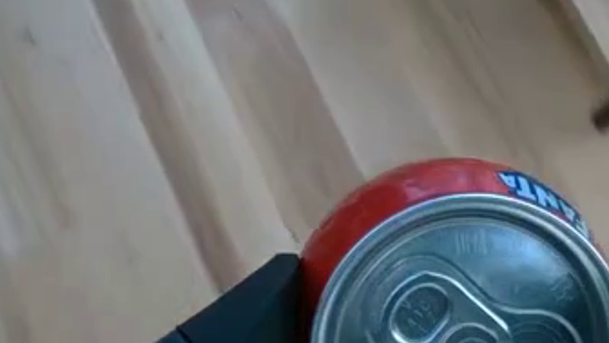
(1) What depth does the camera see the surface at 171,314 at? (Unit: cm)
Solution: 29.7 cm
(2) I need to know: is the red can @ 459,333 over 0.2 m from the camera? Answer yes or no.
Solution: No
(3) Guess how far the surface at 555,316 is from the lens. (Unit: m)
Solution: 0.088 m
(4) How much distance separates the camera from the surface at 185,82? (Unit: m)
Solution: 0.318 m
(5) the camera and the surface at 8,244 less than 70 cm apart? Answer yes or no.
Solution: Yes
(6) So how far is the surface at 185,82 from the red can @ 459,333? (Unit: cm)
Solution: 25.3 cm
